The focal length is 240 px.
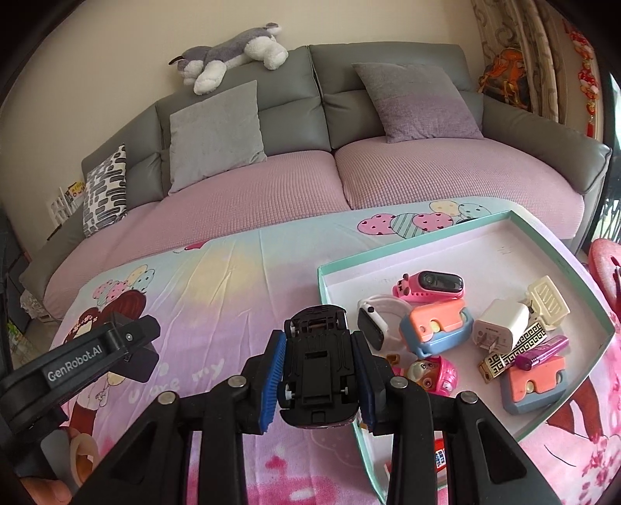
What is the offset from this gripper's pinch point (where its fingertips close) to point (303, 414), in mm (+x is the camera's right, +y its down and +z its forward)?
(-6, 22, -42)

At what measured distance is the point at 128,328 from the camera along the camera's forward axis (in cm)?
12.0

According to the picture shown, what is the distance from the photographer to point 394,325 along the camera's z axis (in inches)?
8.46

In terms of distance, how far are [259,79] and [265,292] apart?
955 millimetres

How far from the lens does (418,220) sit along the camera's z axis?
1.075ft

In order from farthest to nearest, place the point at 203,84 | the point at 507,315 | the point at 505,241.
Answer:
the point at 203,84 → the point at 505,241 → the point at 507,315

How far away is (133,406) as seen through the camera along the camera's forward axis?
0.636 ft

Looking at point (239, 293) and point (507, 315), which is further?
point (239, 293)

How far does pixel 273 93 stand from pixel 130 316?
94.4cm

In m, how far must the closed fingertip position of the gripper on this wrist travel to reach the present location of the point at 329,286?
0.146

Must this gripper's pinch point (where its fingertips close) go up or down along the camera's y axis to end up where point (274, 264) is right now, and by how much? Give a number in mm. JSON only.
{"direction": "up", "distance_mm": 50}

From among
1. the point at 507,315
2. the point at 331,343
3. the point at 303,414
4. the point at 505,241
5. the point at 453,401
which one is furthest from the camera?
the point at 505,241

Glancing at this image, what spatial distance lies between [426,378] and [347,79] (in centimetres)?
105.5

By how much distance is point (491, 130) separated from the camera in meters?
0.681

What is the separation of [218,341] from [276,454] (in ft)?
0.469

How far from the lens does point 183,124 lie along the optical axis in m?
0.714

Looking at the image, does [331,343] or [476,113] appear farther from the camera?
[476,113]

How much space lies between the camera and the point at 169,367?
9.17 inches

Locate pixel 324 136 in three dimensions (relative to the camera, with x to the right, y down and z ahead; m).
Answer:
(0.039, -0.547, 0.839)

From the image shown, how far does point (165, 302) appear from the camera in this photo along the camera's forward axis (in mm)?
315

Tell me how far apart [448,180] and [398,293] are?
0.366 m

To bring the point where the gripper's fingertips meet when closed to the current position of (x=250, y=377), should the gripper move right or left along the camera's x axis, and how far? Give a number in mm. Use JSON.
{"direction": "left", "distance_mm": 26}

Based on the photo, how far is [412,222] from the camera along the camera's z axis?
1.065 feet

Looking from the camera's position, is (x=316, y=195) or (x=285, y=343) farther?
(x=316, y=195)

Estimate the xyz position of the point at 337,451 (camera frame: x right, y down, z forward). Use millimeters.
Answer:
(17, 138, 148)

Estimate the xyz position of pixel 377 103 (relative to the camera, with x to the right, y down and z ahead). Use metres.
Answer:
(0.220, -0.604, 0.663)

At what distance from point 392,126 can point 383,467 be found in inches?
33.29
